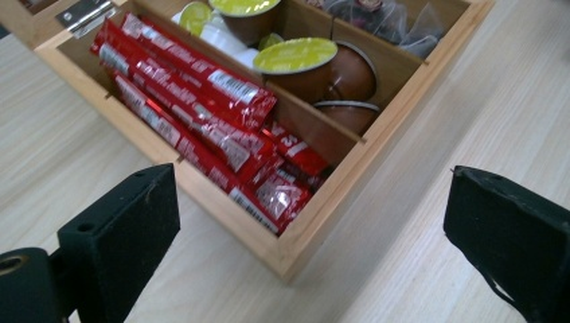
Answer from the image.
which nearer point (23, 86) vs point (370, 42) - Point (370, 42).
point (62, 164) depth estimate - 24.7 cm.
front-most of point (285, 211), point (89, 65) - Point (285, 211).
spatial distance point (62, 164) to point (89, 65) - 8.9 cm.
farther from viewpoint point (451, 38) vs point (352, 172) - Point (451, 38).
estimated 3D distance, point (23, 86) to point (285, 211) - 30.7 cm.
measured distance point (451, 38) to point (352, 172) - 11.8 cm.
